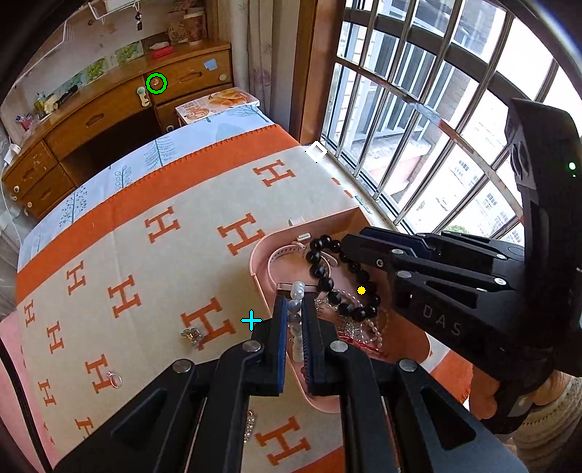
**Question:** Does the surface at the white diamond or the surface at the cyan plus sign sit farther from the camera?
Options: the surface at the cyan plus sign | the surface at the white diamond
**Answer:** the surface at the white diamond

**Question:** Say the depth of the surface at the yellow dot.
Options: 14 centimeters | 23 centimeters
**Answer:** 23 centimeters

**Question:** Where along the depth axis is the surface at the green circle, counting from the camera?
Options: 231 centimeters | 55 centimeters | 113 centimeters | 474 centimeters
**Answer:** 55 centimeters

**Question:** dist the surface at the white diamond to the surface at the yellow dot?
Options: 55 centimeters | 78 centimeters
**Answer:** 78 centimeters

